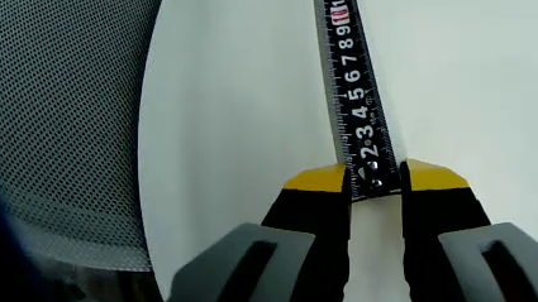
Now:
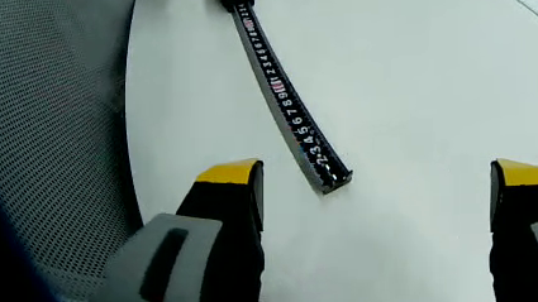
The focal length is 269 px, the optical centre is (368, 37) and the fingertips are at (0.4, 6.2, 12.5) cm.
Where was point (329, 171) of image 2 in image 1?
[373, 174]
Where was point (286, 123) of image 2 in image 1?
[334, 76]
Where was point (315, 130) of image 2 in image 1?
[374, 99]
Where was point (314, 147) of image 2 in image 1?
[365, 126]
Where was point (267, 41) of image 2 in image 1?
out of view
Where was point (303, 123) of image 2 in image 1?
[360, 82]
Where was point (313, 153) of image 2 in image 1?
[359, 137]
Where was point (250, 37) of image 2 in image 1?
out of view
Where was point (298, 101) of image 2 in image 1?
[361, 43]
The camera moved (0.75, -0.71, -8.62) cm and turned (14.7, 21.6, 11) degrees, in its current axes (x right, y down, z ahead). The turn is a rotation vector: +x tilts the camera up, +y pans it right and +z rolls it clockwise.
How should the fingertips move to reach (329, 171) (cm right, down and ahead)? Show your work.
In image 1: (373, 174)
Lens distortion: large, but it has little effect on this depth
Corrected for the turn = (373, 174) rotated by (-14.7, -21.6, -11) degrees = (300, 294)
Parallax in y = 294 - 171 = 123 px
Pixels from centre = 294 - 37 = 257 px
Depth = (focal length * move down - pixels from centre * move ahead) / parallax = (269 * (-0.71) - 257 * (-8.62)) / 123 = (-190.99 - (-2215.34)) / 123 = 2024.35 / 123 = 16.5 cm
Right of the camera ~ -2.7 cm
Down from the camera ~ 9.1 cm
Offset = (right, down, depth) - fingertips = (-2.7, 9.1, 16.5) - (0.4, 6.2, 12.5) = (-3.1, 2.9, 4.0) cm
Between the fingers? no
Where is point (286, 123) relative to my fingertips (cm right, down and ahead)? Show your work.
In image 1: (334, 76)
Lens distortion: too large to triangulate
Depth by eye ~ 20.0 cm
Right of the camera ~ -6.5 cm
Down from the camera ~ 6.8 cm
Offset = (right, down, depth) - fingertips = (-6.5, 6.8, 20.0) - (0.4, 6.2, 12.5) = (-6.9, 0.6, 7.5) cm
Between the fingers? no
